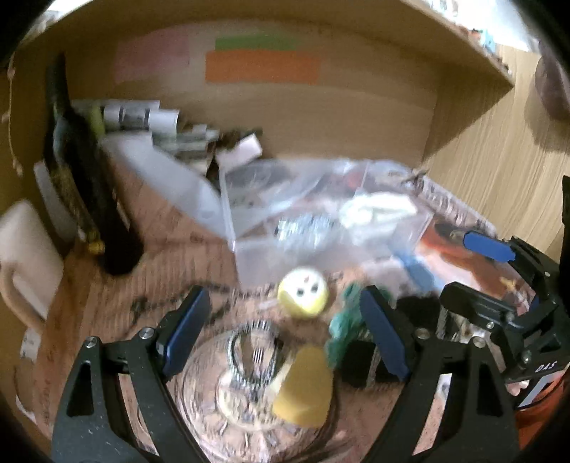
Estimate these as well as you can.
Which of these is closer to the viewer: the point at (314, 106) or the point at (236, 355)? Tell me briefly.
Pretty sure it's the point at (236, 355).

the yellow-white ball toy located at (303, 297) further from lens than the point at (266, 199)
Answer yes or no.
no

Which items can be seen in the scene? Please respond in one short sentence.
A white bin, a dark bottle-shaped object, rounded yellow-and-white objects, a teal item and some black items are visible on a patterned surface.

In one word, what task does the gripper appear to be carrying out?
Tidying

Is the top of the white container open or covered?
Open at the top

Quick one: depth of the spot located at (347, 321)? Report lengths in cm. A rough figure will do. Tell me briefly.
It's 15 cm away.

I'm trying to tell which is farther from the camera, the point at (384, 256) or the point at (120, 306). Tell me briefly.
The point at (384, 256), it's more distant.

